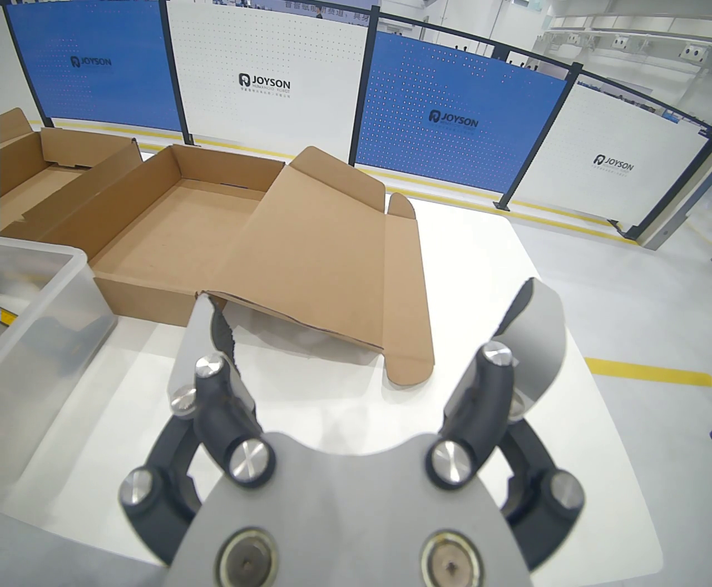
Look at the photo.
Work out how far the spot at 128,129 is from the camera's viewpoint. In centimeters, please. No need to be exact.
225 cm
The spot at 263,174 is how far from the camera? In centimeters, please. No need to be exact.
49 cm
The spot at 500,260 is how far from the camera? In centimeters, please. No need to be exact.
49 cm
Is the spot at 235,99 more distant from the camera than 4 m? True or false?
false
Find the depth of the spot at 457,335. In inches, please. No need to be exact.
14 in
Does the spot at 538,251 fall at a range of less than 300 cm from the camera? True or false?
true
